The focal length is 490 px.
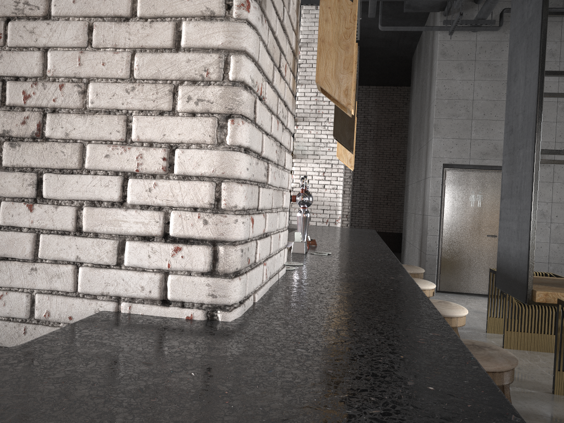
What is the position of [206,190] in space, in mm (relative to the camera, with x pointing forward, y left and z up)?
(1046, 162, 23)

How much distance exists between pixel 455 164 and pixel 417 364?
298 inches

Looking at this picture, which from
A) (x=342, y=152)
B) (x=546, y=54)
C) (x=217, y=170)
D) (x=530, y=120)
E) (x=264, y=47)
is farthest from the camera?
(x=546, y=54)

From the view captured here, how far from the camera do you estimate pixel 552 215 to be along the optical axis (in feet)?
24.8

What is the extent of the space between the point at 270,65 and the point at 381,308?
70 centimetres

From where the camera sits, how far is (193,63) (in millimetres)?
1055

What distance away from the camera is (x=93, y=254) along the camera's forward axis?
1.08 meters

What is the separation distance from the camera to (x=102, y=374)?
2.30ft

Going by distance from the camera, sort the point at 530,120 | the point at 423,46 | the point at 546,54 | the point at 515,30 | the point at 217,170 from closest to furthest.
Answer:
the point at 217,170 < the point at 530,120 < the point at 515,30 < the point at 546,54 < the point at 423,46

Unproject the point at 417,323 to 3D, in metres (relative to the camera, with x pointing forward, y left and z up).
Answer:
(1.13, -0.31, -0.28)

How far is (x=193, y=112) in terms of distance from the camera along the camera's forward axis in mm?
1061

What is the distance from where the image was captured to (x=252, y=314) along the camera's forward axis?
3.69ft

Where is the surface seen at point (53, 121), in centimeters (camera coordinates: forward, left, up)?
(110, 52, 18)

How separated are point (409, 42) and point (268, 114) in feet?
34.1

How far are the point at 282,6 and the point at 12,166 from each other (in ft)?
2.76

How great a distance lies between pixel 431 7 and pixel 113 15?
754 cm

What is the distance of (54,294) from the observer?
1.10 meters

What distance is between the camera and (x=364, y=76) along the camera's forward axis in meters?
13.8

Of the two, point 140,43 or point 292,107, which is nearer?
point 140,43

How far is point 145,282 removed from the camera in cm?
107

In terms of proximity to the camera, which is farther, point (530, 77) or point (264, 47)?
point (530, 77)

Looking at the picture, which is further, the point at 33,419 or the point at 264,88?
the point at 264,88

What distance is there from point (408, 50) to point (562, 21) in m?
4.06
